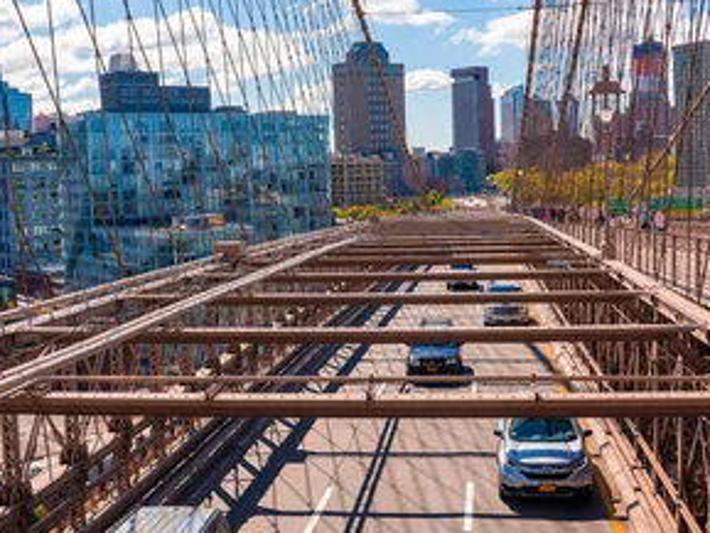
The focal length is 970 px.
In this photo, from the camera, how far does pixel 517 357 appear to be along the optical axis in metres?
29.4

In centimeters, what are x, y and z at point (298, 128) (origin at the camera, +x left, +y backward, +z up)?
(239, -4087, 581)

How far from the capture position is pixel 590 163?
41.1 metres

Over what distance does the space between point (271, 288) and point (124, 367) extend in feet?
19.2

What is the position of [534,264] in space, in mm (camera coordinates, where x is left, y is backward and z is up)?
(-3892, -21005, 53)

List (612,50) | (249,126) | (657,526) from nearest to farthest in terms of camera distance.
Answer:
(657,526) < (612,50) < (249,126)

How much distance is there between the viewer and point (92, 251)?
3798cm

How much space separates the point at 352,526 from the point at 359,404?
6861 millimetres

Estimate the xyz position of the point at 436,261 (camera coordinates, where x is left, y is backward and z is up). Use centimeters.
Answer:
(-166, -1981, 10)

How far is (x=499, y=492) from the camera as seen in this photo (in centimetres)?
1546

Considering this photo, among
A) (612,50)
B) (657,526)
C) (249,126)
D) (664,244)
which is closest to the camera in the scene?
(657,526)

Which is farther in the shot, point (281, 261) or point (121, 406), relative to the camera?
point (281, 261)

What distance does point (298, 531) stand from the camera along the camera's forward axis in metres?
13.5

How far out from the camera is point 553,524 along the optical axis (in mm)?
13902

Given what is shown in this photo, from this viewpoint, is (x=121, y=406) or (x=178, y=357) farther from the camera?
(x=178, y=357)

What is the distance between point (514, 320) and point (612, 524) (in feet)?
54.3

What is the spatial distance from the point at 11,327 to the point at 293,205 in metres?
32.9

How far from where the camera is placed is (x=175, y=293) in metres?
13.1

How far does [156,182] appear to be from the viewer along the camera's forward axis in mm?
37752

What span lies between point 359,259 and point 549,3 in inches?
1482

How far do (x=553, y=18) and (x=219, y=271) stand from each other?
4664 centimetres

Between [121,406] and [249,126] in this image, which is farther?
[249,126]

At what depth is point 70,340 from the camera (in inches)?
397
